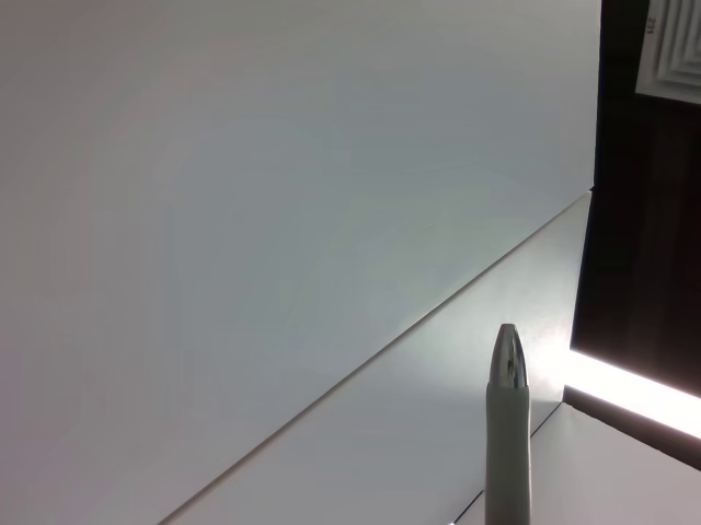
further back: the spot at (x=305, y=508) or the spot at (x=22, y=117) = The spot at (x=305, y=508)
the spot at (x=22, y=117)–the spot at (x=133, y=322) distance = 14.6 centimetres
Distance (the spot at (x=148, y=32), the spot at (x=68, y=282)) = 15.4 centimetres
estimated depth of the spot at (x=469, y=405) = 86.3 centimetres
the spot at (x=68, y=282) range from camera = 39.9 centimetres
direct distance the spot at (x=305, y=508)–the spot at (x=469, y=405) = 29.8 centimetres
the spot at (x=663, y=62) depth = 254.6 centimetres
